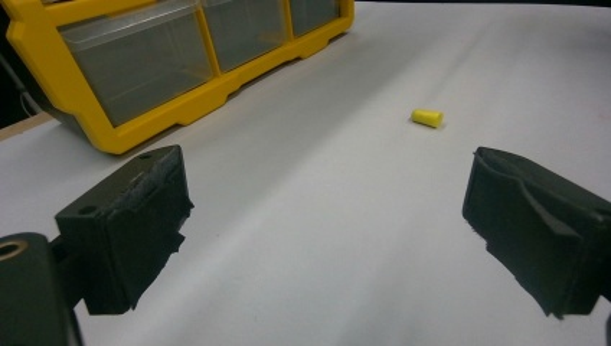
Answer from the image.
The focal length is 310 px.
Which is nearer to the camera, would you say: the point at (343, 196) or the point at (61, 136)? the point at (343, 196)
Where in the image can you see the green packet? not in this picture
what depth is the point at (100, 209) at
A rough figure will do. 65 mm
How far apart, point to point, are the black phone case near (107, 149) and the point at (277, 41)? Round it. no black phone case in view
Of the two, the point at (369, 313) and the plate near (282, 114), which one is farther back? can't see any plate
